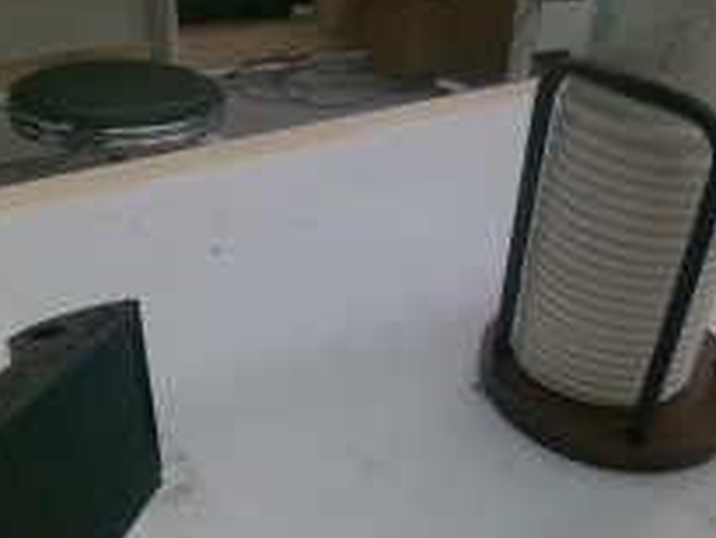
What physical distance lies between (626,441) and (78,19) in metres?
1.815

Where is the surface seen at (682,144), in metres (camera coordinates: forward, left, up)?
(0.220, -0.097, 0.037)

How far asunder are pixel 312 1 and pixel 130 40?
42.18 inches

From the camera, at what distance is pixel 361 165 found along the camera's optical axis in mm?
484

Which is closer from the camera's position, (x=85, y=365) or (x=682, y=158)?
(x=85, y=365)

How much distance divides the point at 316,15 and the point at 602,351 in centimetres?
273.8

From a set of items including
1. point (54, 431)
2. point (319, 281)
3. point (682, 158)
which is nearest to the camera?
point (54, 431)

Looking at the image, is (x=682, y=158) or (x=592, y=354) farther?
(x=592, y=354)

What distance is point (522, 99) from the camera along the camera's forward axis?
621mm

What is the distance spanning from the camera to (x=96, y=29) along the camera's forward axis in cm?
184.4

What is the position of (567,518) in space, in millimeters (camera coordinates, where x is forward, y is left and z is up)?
(237, -69, -82)

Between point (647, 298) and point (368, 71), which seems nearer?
point (647, 298)

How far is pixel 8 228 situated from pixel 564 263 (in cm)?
27.4

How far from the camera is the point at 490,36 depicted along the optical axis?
2.627 meters

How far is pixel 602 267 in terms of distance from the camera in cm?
24.6

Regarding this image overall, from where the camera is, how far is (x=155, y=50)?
192.1cm

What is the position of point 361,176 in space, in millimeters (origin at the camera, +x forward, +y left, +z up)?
(470, -4, 56)

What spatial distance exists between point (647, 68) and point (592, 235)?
0.185 ft

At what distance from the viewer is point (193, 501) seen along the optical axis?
0.243 m

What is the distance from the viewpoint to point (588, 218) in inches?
9.59

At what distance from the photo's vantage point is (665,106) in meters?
0.205

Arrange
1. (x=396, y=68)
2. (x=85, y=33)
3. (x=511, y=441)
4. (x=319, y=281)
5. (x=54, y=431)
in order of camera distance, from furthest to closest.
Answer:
1. (x=396, y=68)
2. (x=85, y=33)
3. (x=319, y=281)
4. (x=511, y=441)
5. (x=54, y=431)

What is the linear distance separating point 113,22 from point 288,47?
1.017m
